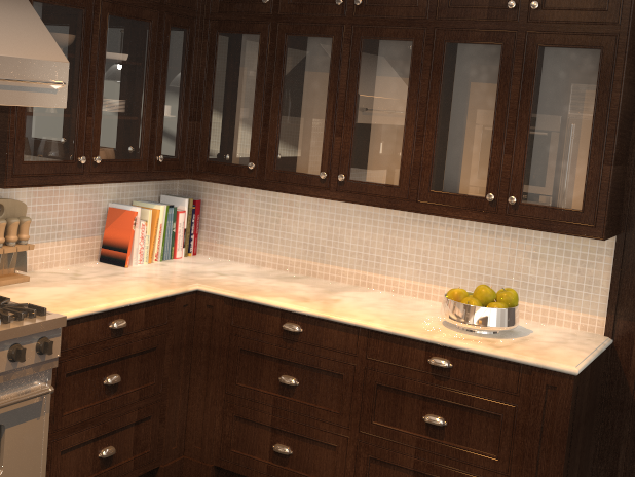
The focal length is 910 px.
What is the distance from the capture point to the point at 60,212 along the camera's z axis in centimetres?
413

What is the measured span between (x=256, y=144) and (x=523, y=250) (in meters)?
1.31

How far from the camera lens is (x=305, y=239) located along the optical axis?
4539mm

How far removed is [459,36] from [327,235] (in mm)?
1221

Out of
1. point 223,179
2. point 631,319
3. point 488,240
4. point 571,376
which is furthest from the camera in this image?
point 223,179

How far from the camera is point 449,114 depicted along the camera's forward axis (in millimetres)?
3818

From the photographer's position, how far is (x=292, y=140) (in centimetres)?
419

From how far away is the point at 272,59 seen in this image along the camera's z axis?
419 cm

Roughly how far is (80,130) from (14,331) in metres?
1.01

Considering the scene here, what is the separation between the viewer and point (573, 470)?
11.9ft

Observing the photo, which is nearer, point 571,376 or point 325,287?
point 571,376

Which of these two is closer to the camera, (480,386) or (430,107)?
(480,386)

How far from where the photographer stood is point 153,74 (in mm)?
4098

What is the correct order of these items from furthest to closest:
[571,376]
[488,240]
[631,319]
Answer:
[488,240] > [631,319] > [571,376]

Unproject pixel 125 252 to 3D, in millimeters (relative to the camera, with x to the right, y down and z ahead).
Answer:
(-918, 66, 4309)

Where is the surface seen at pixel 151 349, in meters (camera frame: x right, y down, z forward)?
(-0.72, 0.48, 3.93)

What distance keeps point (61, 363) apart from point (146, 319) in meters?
0.50

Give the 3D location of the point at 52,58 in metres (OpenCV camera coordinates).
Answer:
(-0.94, -0.64, 3.15)

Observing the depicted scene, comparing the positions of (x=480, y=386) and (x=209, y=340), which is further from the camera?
(x=209, y=340)

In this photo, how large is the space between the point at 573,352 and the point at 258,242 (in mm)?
1747

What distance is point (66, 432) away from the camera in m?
3.51

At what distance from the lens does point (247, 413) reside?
13.3 ft

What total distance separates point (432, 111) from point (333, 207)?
32.3 inches
